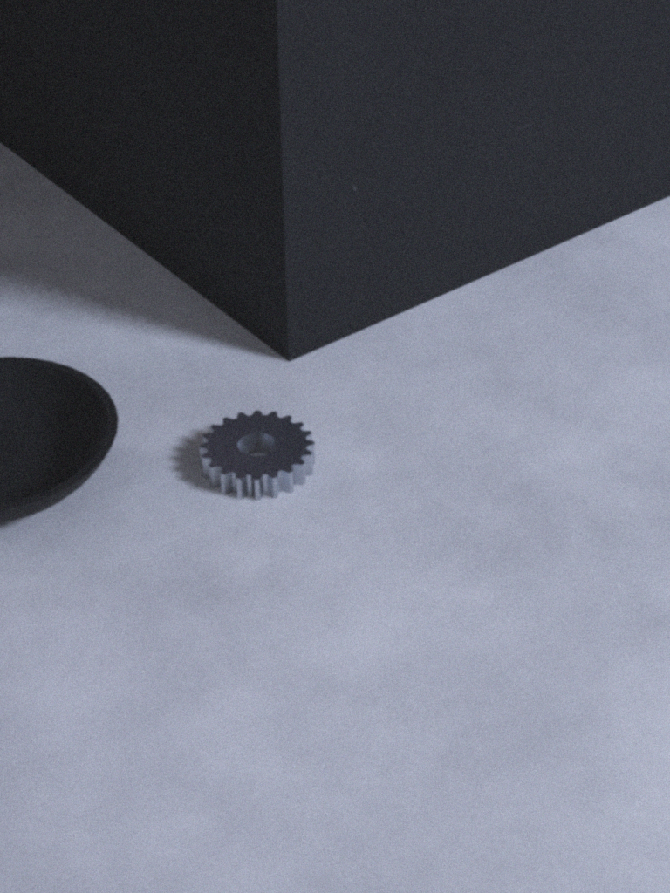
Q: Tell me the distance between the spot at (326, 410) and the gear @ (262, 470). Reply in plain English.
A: Measured point to point, the spot at (326, 410) and the gear @ (262, 470) are 1.8 in apart.
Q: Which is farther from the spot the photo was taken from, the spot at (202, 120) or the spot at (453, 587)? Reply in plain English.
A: Of the spot at (202, 120) and the spot at (453, 587), the one farther from the camera is the spot at (202, 120).
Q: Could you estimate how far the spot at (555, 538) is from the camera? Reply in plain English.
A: Relative to the camera, the spot at (555, 538) sits at a depth of 19.9 in.
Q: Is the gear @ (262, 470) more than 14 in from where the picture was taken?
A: yes
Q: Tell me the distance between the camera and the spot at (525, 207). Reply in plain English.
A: The spot at (525, 207) sits 24.2 in from the camera.
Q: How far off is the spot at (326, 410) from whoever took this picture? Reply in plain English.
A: Seen from the camera, the spot at (326, 410) lies at a depth of 21.9 in.
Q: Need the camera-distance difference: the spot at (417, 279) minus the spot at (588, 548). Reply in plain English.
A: The spot at (417, 279) sits deeper in the scene than the spot at (588, 548), by 3.8 in.
